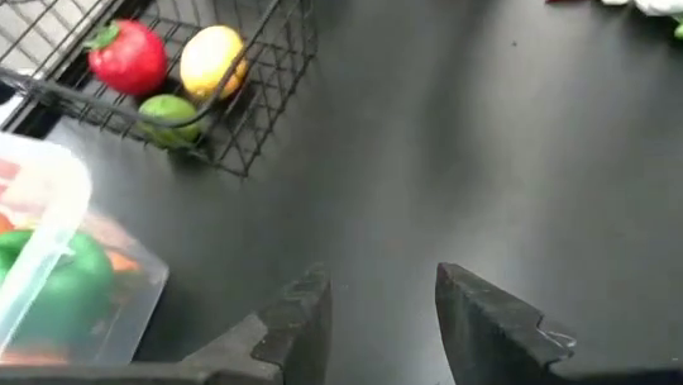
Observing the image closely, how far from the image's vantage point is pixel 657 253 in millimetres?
311

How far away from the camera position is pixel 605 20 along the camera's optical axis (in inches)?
16.68

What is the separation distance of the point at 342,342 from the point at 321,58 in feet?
0.944

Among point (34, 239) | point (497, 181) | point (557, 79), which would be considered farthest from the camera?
point (557, 79)

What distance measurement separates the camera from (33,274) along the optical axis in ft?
0.641

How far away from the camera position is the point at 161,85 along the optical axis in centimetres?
44.2

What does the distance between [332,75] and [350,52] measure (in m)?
0.036

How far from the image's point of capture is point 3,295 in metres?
0.189

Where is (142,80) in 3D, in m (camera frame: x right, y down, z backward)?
(-0.192, -0.108, -0.400)

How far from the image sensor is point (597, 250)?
0.317 metres

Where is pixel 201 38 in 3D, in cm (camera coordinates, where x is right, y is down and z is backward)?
(-13.1, -14.5, -39.1)

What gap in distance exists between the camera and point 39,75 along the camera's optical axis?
1.549ft

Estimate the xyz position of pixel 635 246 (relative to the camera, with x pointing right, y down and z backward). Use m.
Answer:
(0.232, 0.042, -0.315)

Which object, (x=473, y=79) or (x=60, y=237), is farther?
(x=473, y=79)

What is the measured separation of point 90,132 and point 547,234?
44.5 centimetres

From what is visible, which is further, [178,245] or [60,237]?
[178,245]

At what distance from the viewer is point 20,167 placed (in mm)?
232

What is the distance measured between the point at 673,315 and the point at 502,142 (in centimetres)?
18.5

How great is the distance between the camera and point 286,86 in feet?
1.395

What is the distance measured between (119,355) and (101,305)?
0.176ft

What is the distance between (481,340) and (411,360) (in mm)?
240

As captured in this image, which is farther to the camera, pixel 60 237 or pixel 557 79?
pixel 557 79

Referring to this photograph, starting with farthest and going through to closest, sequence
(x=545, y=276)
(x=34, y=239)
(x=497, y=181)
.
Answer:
(x=497, y=181) → (x=545, y=276) → (x=34, y=239)
